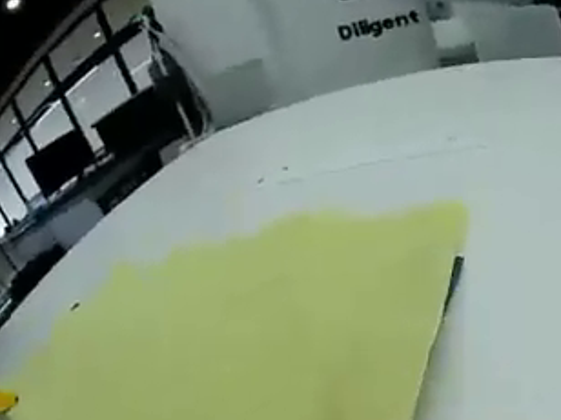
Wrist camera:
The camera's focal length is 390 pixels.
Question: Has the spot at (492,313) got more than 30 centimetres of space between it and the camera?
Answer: No.

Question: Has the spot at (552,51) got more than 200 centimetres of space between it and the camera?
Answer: No.

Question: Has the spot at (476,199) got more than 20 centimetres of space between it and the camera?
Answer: Yes.

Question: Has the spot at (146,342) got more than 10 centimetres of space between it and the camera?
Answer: Yes.

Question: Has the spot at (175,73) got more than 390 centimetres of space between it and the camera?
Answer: No.

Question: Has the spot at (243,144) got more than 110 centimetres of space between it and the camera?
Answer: No.

